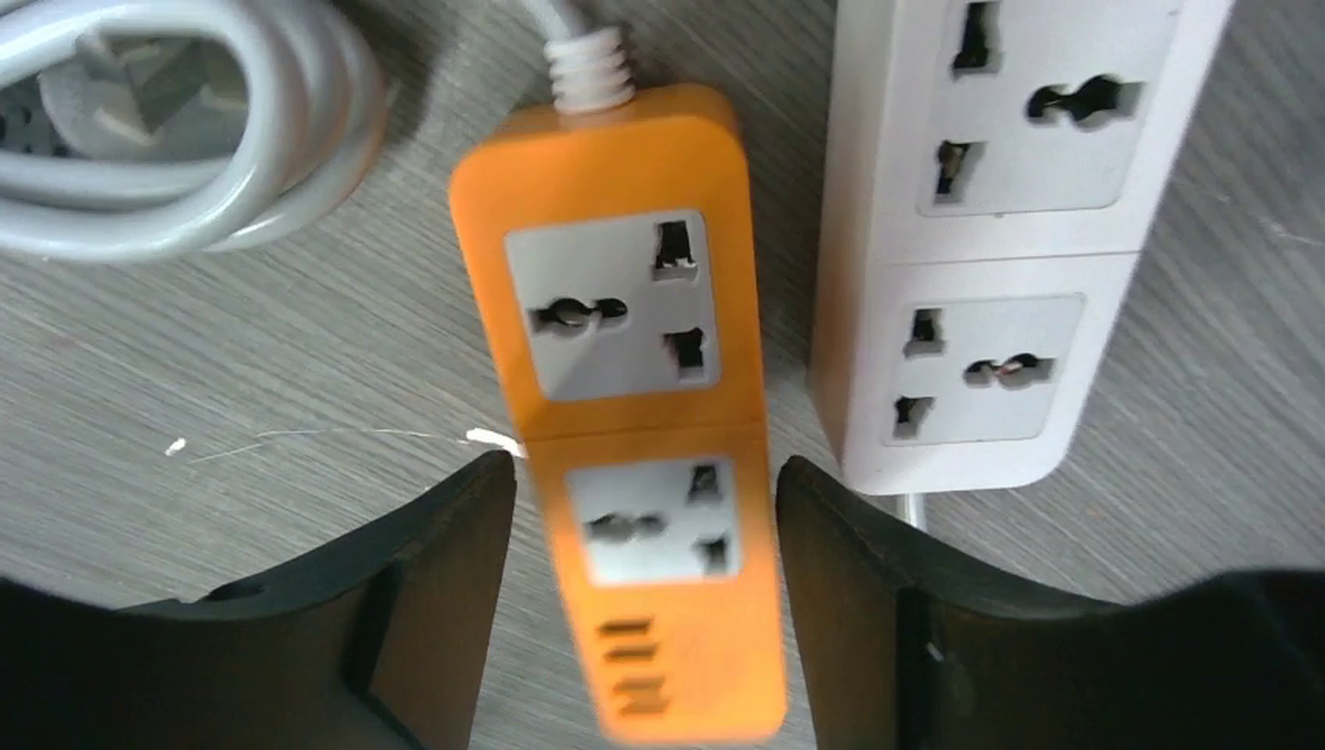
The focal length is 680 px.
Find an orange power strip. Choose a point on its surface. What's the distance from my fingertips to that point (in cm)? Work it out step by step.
Where the fingertips would meet: at (640, 465), depth ≈ 14.9 cm
Orange power strip: at (600, 199), depth ≈ 10.1 cm
Forward = object depth - fingertip depth = 10.1 - 14.9 = -4.8 cm
Right of the fingertips ≈ -0.5 cm
Down from the fingertips ≈ -4.6 cm
Straight-line distance = √(forward² + right² + down²) = √((-4.8)² + (-0.5)² + (-4.6)²) = 6.7 cm
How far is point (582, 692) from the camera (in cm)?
24.4
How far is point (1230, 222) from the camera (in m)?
0.14
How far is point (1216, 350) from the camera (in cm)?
16.4
